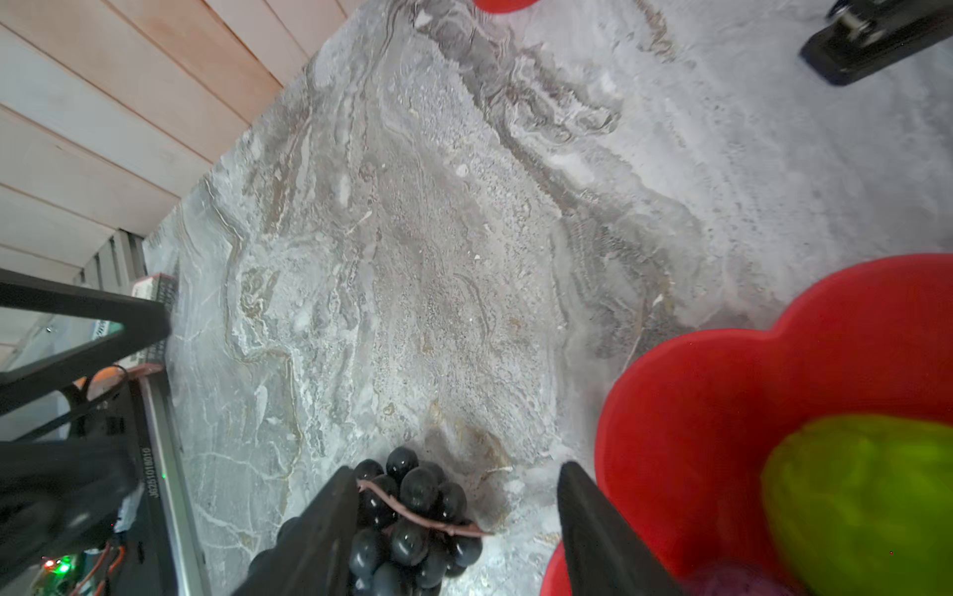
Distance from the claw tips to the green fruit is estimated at 11.9 cm.
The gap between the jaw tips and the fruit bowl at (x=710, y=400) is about 11.4 cm.
